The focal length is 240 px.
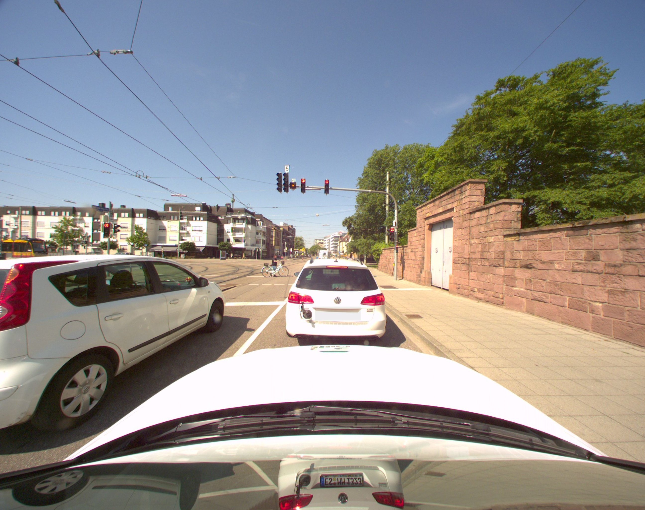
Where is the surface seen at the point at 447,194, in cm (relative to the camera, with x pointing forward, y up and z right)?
(947, 228, 471)

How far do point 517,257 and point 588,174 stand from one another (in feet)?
38.8

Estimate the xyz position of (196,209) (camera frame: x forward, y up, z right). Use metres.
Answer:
(68.13, 12.34, -36.79)

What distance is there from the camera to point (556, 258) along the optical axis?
495cm

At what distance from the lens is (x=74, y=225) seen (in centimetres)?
5476

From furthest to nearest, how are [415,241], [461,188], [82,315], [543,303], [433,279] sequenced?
1. [415,241]
2. [433,279]
3. [461,188]
4. [543,303]
5. [82,315]

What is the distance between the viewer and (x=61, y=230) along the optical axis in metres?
52.3

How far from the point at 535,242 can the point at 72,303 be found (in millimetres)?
7785

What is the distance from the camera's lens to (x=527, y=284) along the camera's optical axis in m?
5.64

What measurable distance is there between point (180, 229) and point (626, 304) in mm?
76083

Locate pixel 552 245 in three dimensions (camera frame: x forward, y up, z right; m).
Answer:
(5.03, 0.16, 4.69)

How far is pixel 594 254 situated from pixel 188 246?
6776 centimetres

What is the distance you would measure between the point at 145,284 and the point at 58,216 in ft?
290

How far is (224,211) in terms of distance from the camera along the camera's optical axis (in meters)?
71.5

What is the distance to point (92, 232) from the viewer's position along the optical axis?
6208cm

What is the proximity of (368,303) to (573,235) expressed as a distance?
167 inches

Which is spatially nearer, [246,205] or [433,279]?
[433,279]

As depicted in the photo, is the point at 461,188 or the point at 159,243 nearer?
the point at 461,188

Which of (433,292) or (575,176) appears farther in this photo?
(575,176)

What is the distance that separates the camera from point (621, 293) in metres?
3.84

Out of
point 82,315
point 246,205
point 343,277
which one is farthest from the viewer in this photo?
point 246,205

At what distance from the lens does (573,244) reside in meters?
4.58

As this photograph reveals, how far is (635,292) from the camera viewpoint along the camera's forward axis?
3.65 metres
